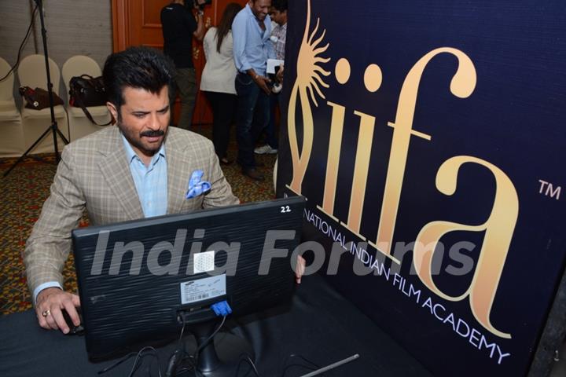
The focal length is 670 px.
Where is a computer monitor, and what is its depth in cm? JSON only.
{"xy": [182, 270], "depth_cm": 132.6}
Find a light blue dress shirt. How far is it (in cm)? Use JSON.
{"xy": [145, 190], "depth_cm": 179.3}
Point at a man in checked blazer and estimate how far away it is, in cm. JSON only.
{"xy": [120, 174], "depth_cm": 172.4}
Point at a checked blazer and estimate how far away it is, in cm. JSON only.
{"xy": [113, 193], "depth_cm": 171.7}
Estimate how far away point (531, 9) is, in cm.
130.3
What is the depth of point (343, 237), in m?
1.819
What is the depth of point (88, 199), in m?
1.717
